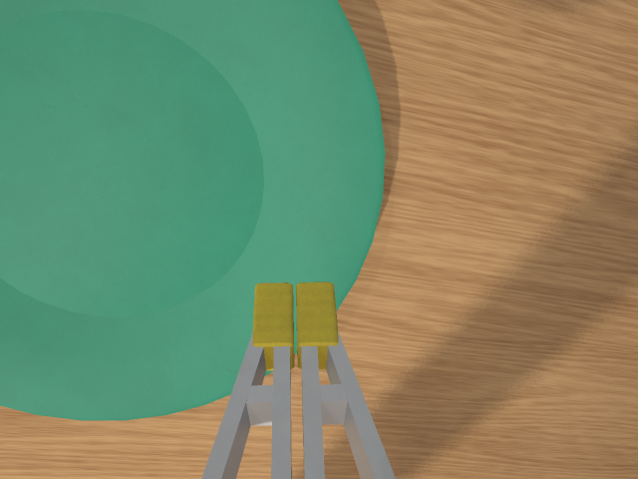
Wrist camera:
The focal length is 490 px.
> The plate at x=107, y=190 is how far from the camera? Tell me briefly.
22.4 centimetres from the camera.
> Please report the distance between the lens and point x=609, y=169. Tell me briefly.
28.0 centimetres, roughly.
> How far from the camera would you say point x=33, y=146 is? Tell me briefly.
Around 20.9 centimetres.
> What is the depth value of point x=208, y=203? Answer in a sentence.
Point x=208, y=203 sits about 23.7 centimetres away.
